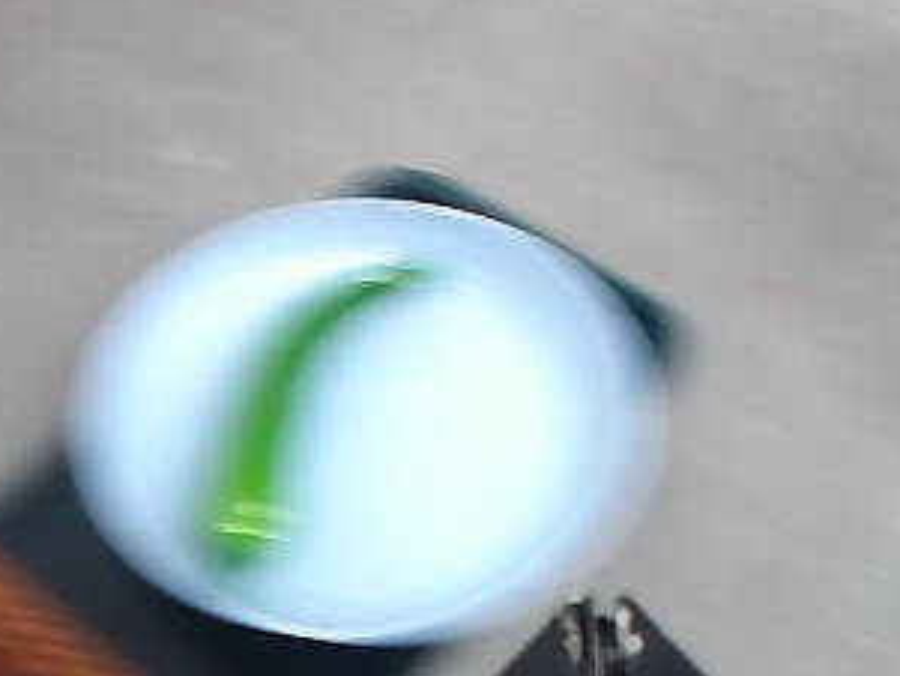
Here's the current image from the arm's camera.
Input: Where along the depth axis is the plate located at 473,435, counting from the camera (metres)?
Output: Around 0.526 m.
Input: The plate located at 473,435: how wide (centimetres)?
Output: Around 23.0 cm.
